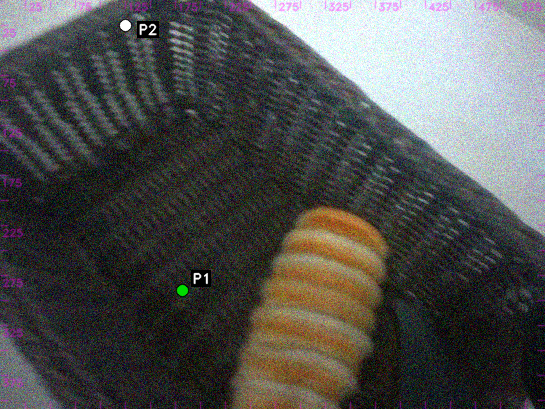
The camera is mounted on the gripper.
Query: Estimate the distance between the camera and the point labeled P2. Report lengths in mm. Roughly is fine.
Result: 283 mm.
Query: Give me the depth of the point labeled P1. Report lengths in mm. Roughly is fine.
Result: 308 mm.
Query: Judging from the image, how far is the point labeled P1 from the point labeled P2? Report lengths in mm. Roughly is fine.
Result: 153 mm.
